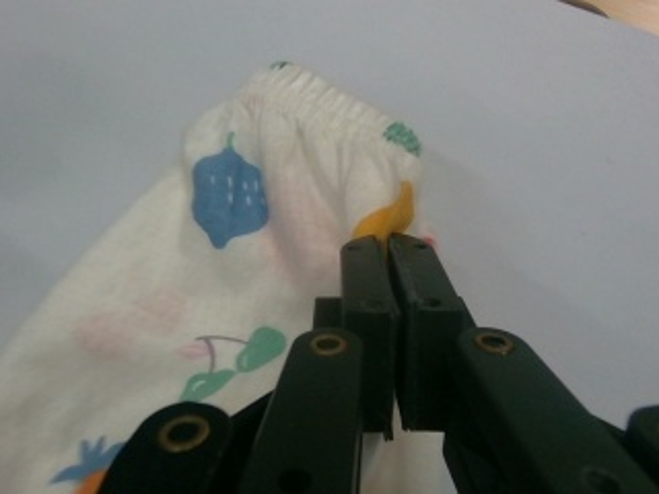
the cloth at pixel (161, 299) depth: 14.6 centimeters.
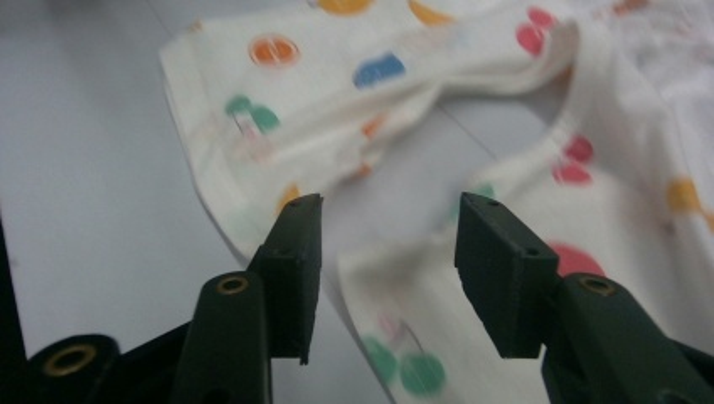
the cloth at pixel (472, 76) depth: 19.1 centimeters.
